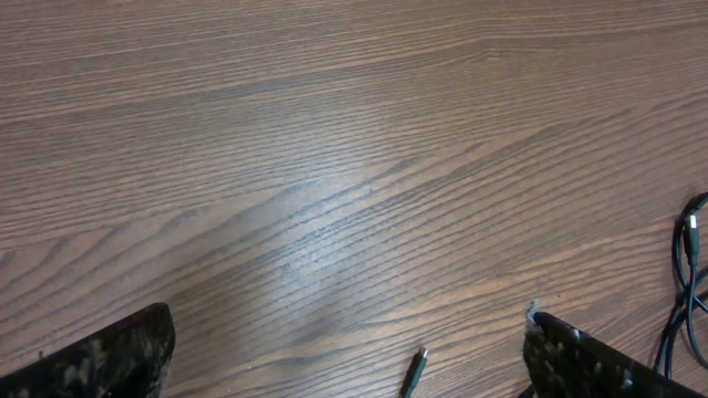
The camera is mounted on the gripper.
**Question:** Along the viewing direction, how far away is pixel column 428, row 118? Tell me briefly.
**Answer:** Its depth is about 33.0 centimeters.

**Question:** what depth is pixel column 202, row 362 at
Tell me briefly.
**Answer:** The camera is 25.5 centimeters from pixel column 202, row 362.

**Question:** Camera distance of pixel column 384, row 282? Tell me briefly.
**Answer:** Roughly 29.4 centimeters.

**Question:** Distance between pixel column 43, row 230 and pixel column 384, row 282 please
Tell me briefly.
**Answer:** Close to 24.9 centimeters.

